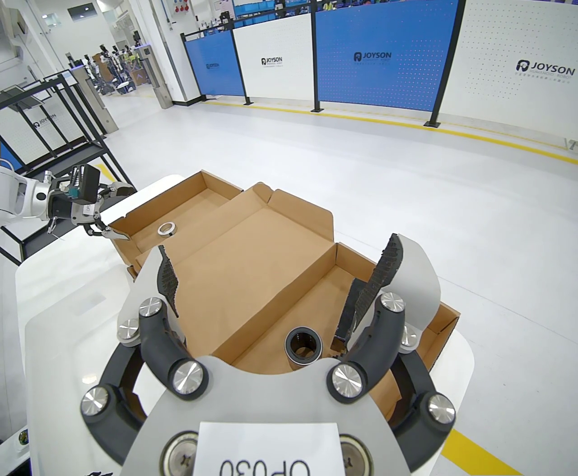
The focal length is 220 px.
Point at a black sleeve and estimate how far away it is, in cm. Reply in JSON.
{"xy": [302, 344], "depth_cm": 32.3}
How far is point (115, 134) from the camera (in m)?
3.775
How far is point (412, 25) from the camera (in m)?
1.604
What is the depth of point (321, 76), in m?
2.366
